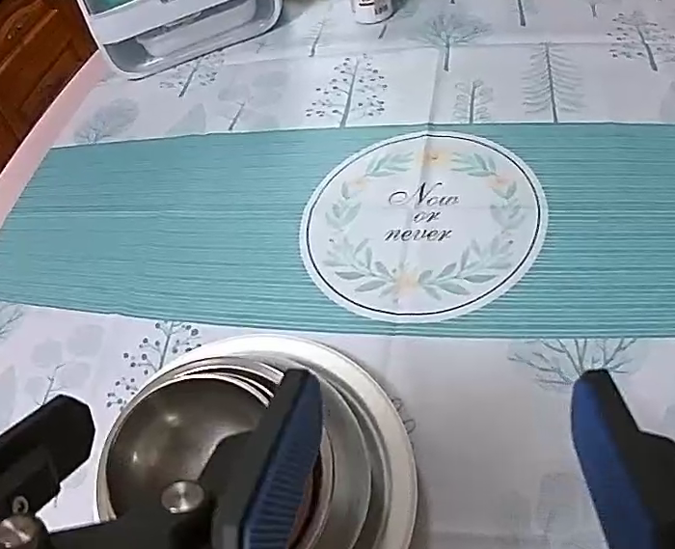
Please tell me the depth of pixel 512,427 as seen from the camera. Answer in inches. About 14.0 in from the camera.
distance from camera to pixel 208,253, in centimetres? It's about 51.0 cm away.
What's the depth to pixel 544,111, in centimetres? Around 51.9 cm.
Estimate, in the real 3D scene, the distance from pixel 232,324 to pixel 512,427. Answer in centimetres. My estimate is 22.5 cm.
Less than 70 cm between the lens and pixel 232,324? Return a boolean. true
